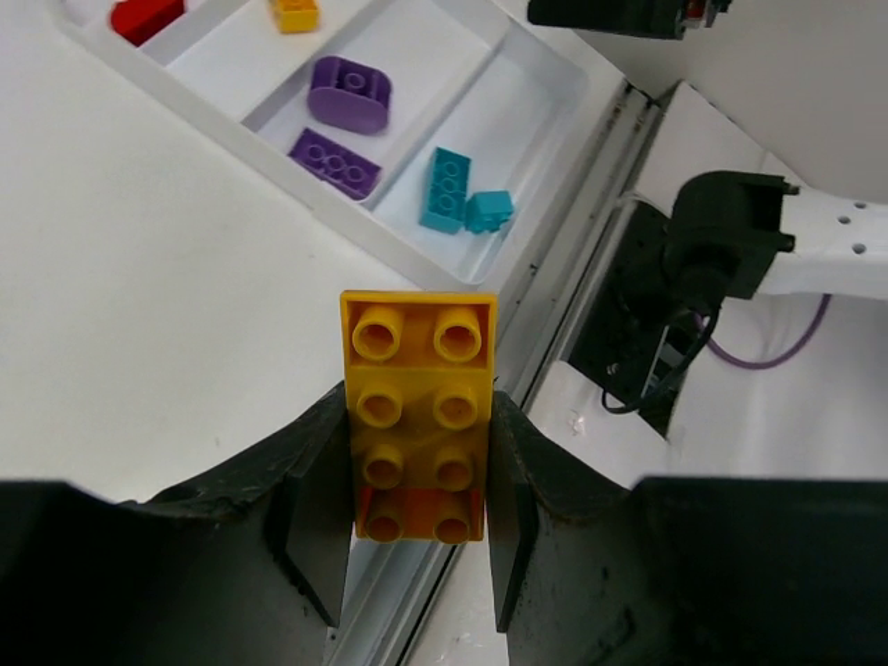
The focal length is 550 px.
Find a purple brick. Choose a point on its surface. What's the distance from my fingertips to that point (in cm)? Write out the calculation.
Where the fingertips would meet: at (421, 399), depth ≈ 14.9 cm
Purple brick: at (322, 156), depth ≈ 39.8 cm
Ahead = object depth - fingertip depth = 39.8 - 14.9 = 24.9 cm
Right of the fingertips ≈ -8.3 cm
Down from the fingertips ≈ -15.0 cm
Total distance = √(ahead² + right² + down²) = √(24.9² + (-8.3)² + (-15.0)²) = 30.2 cm
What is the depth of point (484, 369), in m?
0.117
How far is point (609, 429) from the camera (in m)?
0.443
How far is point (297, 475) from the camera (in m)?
0.086
